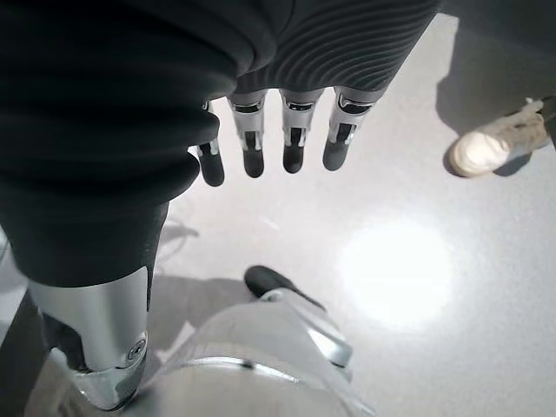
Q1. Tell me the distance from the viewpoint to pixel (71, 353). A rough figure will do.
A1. 0.06 metres

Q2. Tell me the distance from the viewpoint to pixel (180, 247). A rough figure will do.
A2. 0.62 metres

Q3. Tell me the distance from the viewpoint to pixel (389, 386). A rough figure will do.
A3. 0.54 metres

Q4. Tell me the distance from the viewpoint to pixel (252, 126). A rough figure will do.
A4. 0.12 metres

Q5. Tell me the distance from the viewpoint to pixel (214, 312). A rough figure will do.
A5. 0.59 metres

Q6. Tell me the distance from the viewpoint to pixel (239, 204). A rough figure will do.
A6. 0.63 metres

